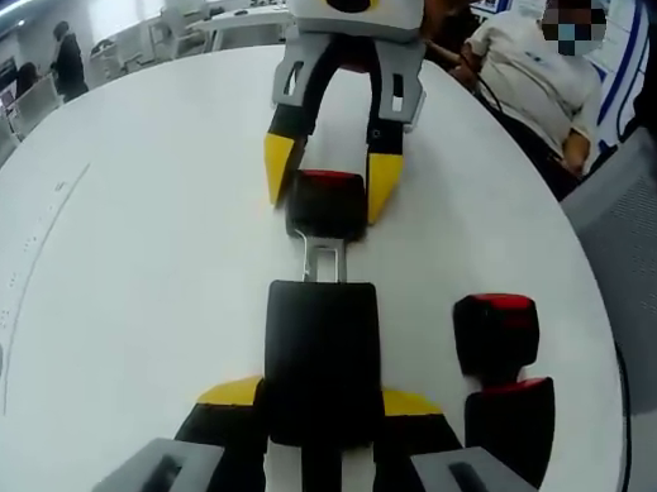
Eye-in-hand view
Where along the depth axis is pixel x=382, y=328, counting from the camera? About 14 centimeters.
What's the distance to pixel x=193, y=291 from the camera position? About 14 centimeters.
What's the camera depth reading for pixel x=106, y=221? About 17 centimeters.
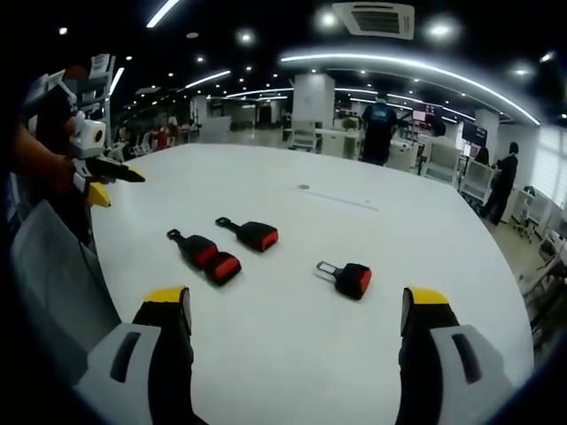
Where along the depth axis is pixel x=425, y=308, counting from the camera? About 7 centimeters.
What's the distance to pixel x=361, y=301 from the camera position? About 25 centimeters.
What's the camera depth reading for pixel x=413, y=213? About 54 centimeters.
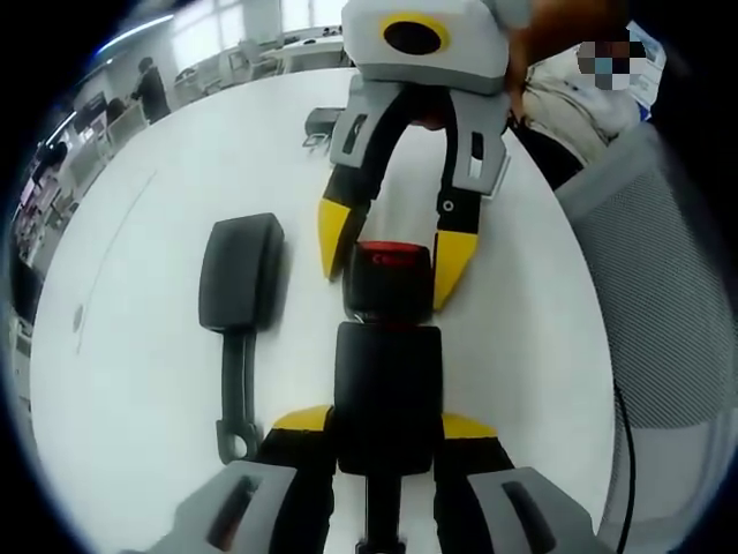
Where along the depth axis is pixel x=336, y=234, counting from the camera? About 14 centimeters.
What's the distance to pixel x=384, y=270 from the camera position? About 13 centimeters.
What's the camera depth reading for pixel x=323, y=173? About 20 centimeters.
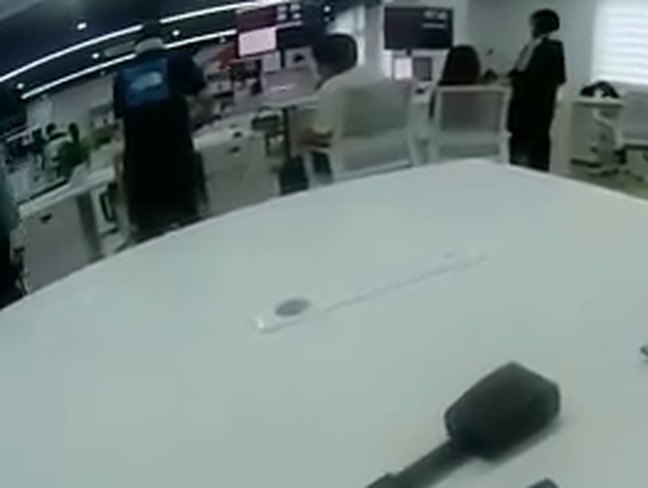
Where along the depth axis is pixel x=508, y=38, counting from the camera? About 625 centimeters.
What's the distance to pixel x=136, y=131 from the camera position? About 230 centimeters.
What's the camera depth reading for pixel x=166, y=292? About 72 centimeters.
